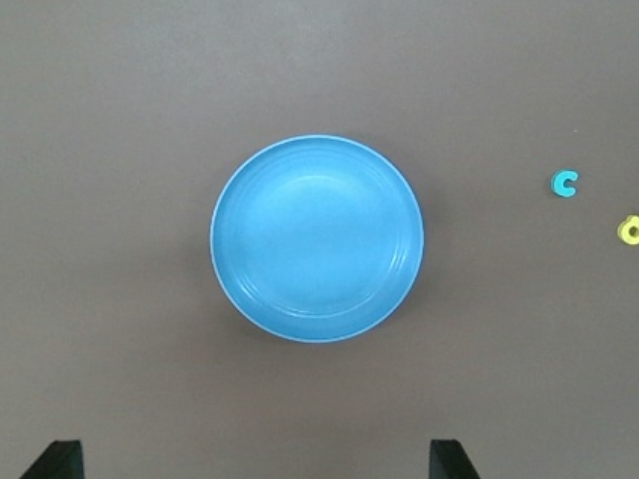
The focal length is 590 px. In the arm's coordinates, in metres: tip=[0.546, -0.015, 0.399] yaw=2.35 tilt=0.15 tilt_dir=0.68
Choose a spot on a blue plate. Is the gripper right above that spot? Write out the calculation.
Blue plate: pixel (315, 228)
Where the gripper would land: (289, 196)
Gap right in the image ≈ 0.024 m
Gap up in the image ≈ -0.030 m
Image right, in the arm's axes = (cos(yaw), sin(yaw)) = (cos(2.35), sin(2.35)) = (-0.703, 0.711)
Image up, in the arm's axes = (-sin(yaw), cos(yaw)) = (-0.711, -0.703)
Move = gap right × image right + gap up × image up = 0.024 × (-0.703, 0.711) + (-0.030) × (-0.711, -0.703) = (0.004, 0.038) m
Target = tip + move = (0.546, -0.015) + (0.004, 0.038) = (0.550, 0.023) m
Length of the move = √(0.004² + 0.038²) = 0.038 m
Lined up (within 0.02 m)? 0.038 ≥ 0.02, so no
